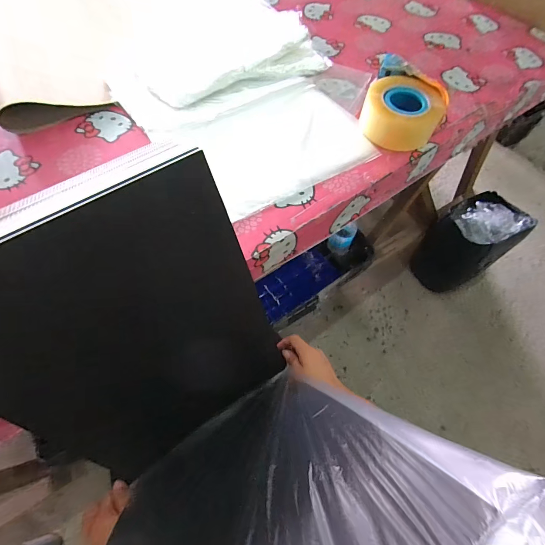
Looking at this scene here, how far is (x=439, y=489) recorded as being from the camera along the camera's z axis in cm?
17.4

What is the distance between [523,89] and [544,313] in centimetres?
108.5

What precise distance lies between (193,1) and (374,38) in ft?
1.36

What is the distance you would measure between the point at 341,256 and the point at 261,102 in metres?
0.60

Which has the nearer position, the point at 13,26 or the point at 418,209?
the point at 13,26

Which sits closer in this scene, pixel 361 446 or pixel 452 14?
pixel 361 446

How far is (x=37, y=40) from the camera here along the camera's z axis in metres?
0.59

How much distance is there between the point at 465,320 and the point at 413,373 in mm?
309

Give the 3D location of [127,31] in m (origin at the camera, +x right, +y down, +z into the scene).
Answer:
(-0.299, -0.496, 0.653)

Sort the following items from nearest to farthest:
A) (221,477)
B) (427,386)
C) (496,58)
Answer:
(221,477) < (496,58) < (427,386)

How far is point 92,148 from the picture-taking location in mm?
514

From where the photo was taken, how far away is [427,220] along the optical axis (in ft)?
3.99

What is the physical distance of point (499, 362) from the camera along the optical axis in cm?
120.1

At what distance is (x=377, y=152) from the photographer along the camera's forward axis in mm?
531

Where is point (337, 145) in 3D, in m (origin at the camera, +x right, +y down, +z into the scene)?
(0.110, -0.214, 0.535)

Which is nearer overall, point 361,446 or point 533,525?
point 533,525

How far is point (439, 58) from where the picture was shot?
0.67 meters

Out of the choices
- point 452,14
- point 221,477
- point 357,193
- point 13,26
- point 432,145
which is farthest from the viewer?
point 452,14

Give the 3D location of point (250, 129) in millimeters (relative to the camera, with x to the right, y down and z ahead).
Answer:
(-36, -242, 536)

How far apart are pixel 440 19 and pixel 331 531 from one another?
1.00 metres

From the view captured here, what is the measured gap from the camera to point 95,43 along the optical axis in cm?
61.6

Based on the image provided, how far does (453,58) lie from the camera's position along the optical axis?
668mm

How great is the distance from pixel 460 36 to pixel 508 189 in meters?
1.17
